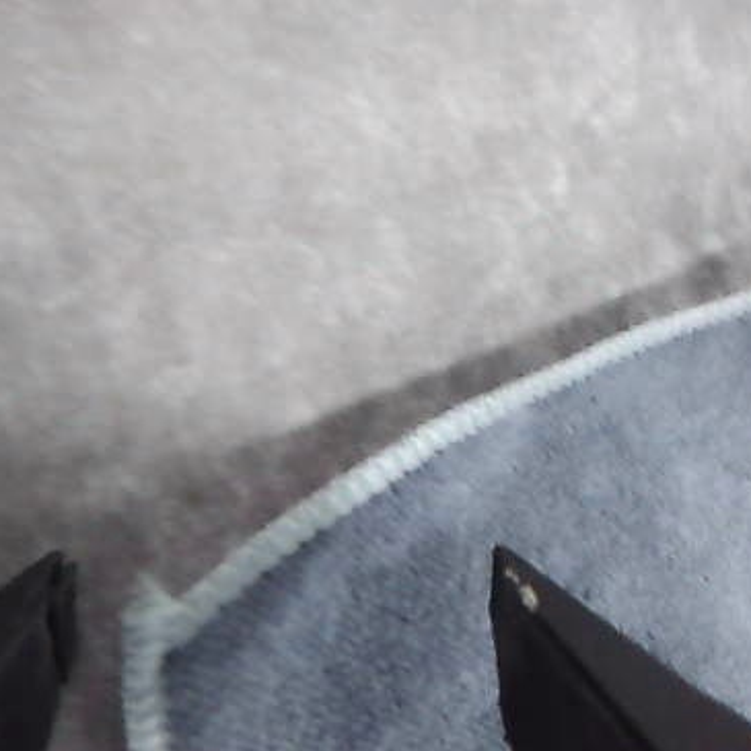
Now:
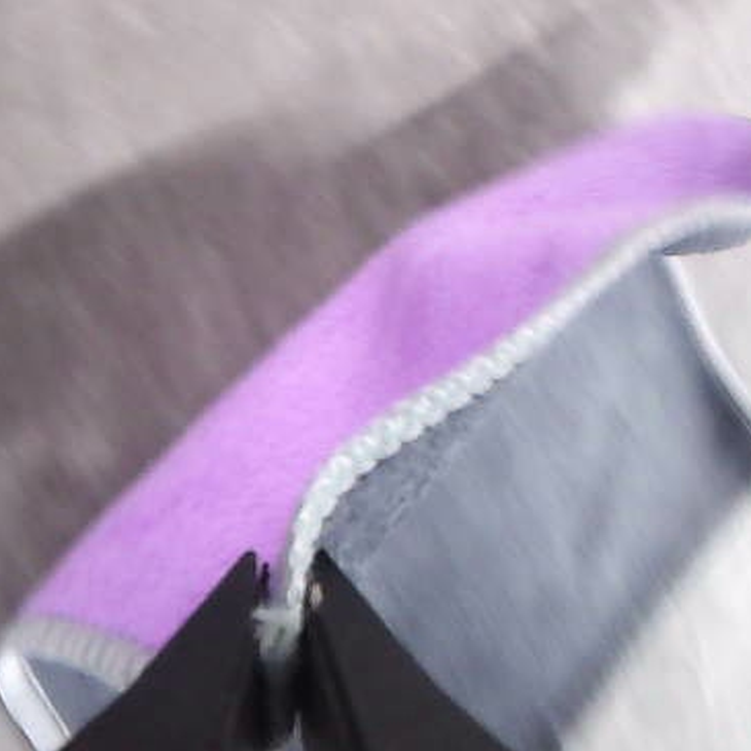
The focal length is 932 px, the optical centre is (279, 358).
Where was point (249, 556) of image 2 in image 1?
on the gripper
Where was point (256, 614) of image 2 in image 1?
on the gripper
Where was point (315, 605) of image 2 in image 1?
on the gripper
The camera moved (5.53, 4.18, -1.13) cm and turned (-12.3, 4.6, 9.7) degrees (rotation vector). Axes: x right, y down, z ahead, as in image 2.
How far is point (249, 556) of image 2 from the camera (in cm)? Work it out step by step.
In image 1: it moves with the camera, so can't triangulate
Depth ~ 12.3 cm
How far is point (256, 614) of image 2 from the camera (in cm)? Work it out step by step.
In image 1: it moves with the camera, so can't triangulate
Depth ~ 10.6 cm
